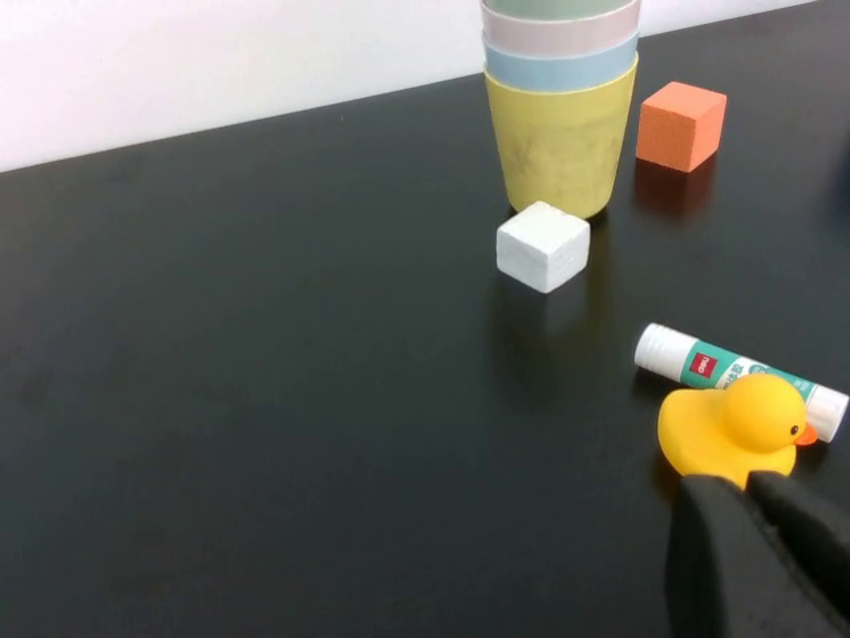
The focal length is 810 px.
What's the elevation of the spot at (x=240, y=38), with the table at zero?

roughly 0.056 meters

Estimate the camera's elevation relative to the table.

roughly 0.253 meters

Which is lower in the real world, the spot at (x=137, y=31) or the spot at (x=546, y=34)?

the spot at (x=137, y=31)

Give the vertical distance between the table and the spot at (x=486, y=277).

roughly 0.000 meters

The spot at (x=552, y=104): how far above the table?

roughly 0.076 meters

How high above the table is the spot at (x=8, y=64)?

roughly 0.067 meters

